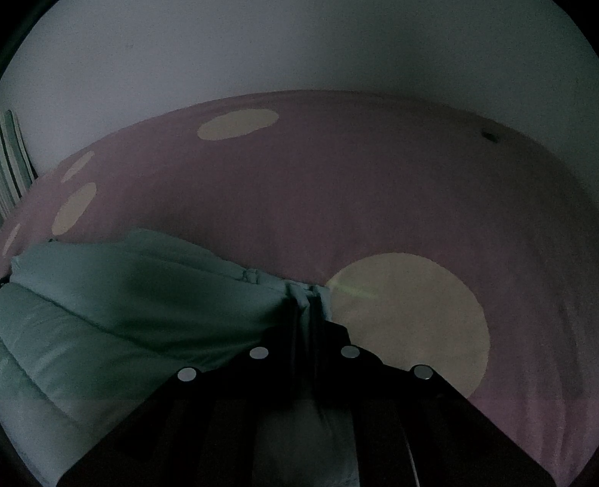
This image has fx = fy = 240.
The camera sees point [154, 276] at a depth of 5.1 inches.
In camera coordinates, point [384, 268] has a depth of 5.5 inches.
Taking depth into account, point [257, 351] and point [154, 276] are 3.7 inches apart.
In this image, the depth of point [413, 288] is roughly 5.1 inches.
